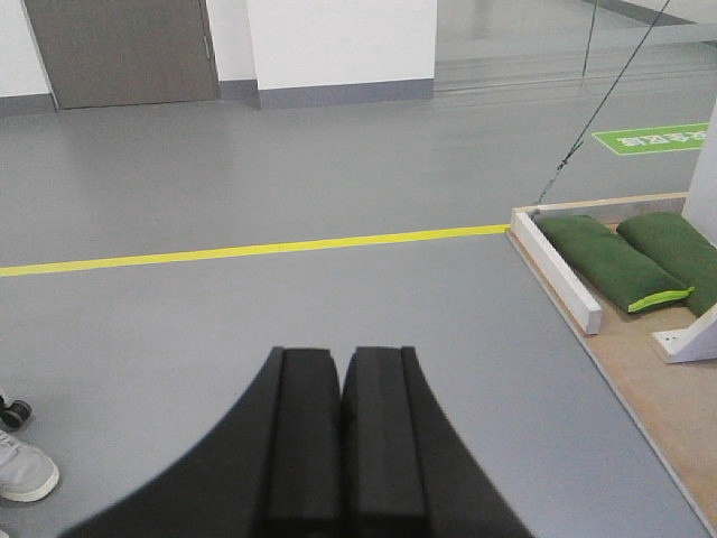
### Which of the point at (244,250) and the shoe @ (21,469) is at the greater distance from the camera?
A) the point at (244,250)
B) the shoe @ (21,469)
A)

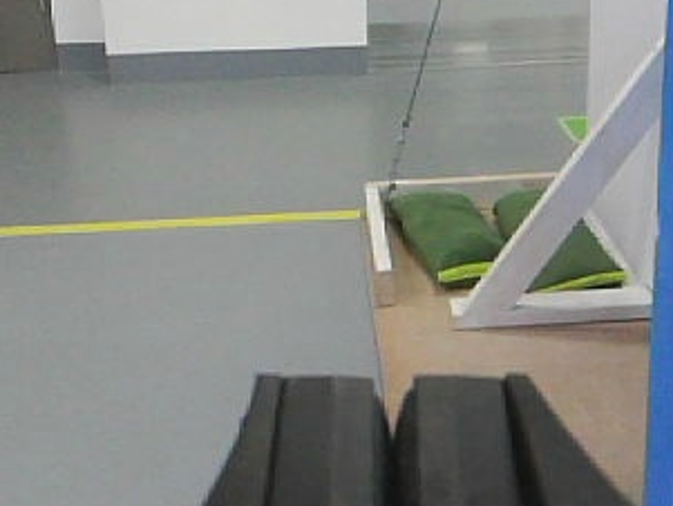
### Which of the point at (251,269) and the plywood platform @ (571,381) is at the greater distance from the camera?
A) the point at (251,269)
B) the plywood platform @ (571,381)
A)

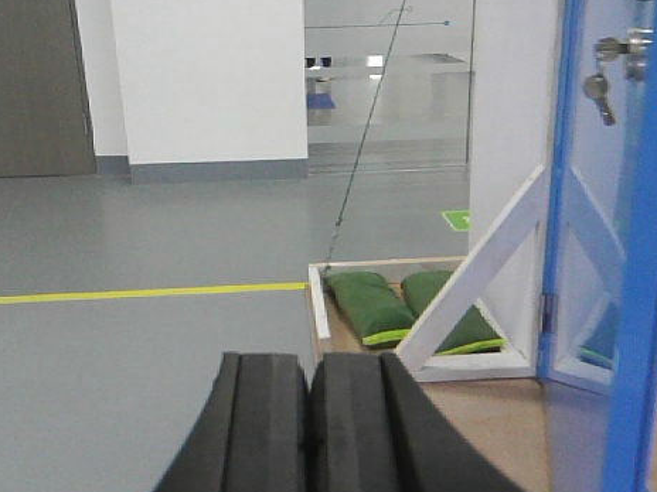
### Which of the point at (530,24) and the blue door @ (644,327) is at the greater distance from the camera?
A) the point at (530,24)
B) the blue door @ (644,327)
A)

